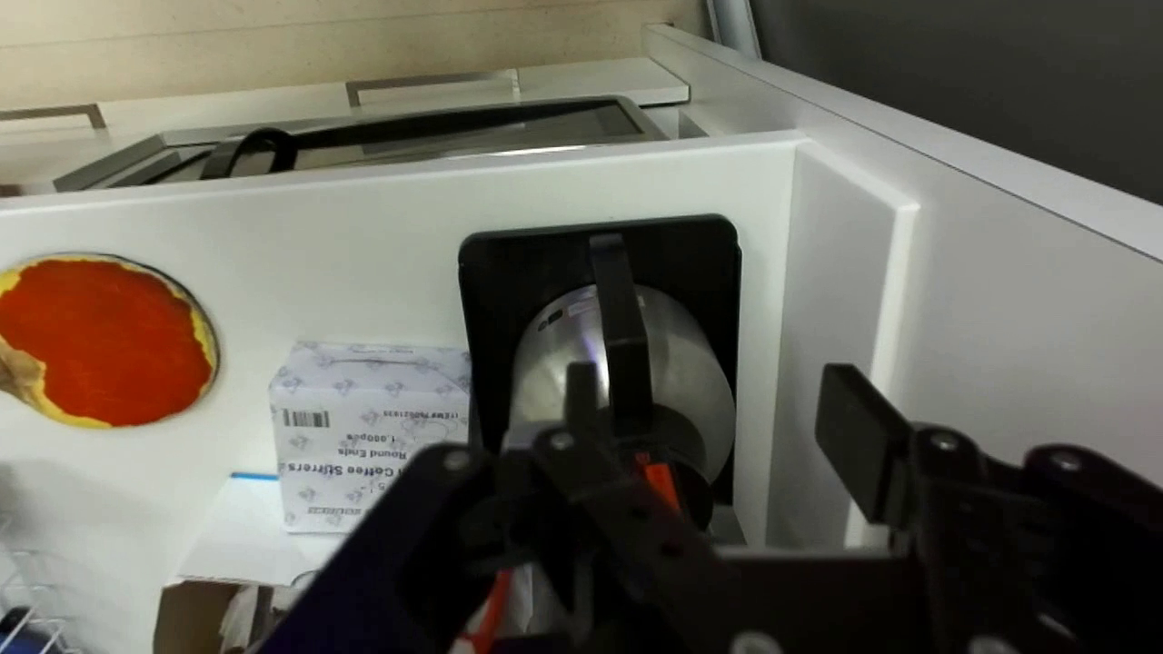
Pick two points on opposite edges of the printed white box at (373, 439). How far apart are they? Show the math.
Real size: about 14.3 cm
Edges: (275, 436), (465, 442)
Size in the image = sqrt((465 - 275)^2 + (442 - 436)^2) = 190 px
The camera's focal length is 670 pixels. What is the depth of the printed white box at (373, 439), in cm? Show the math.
Distance from the camera = focal length * real size / size in the image = 670 * 14.3 / 190 = 50.4 cm
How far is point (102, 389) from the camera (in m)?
0.540
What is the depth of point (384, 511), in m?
0.102
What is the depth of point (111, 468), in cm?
58.8
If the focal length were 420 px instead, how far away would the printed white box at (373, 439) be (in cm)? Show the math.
Distance from the camera = focal length * real size / size in the image = 420 * 14.3 / 190 = 31.6 cm
